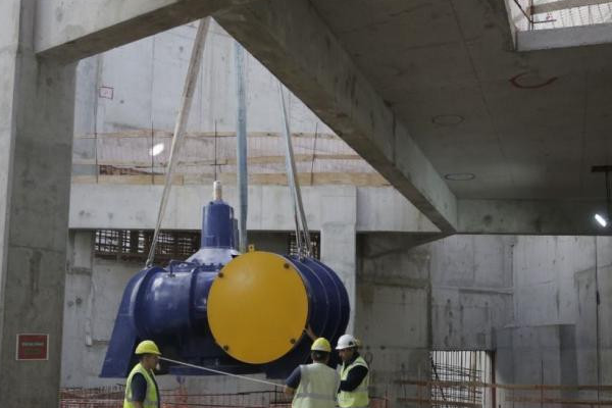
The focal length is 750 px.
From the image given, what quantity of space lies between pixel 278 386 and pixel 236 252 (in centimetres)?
177

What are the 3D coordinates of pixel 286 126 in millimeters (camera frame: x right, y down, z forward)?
(-211, -837, 8351)

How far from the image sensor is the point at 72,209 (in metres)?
17.0

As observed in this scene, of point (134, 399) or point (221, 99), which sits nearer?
point (134, 399)

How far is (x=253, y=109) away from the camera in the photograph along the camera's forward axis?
22933mm

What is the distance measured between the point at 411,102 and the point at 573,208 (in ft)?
23.8

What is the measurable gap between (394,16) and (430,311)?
15815mm

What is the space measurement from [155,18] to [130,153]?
46.1 feet

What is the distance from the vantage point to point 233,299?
741 centimetres

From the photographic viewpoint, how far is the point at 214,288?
7560 millimetres

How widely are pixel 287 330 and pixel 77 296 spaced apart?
1160cm

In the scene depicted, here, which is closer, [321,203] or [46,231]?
[46,231]

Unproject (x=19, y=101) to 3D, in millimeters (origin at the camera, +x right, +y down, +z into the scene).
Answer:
(-2411, -854, 6554)

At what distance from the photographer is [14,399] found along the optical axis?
611cm

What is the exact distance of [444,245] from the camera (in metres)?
22.9

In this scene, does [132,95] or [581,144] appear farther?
[132,95]

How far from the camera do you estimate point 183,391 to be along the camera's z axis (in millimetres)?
16192

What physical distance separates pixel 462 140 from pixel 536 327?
32.7 feet

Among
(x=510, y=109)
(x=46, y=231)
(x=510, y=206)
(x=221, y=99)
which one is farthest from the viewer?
(x=221, y=99)

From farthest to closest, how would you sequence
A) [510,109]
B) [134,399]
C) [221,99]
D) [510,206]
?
1. [221,99]
2. [510,206]
3. [510,109]
4. [134,399]

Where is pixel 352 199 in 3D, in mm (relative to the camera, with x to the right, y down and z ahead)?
(1009, -86, 16163)

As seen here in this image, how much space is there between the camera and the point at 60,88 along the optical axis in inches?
270

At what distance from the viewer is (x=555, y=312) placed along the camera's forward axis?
64.8 feet
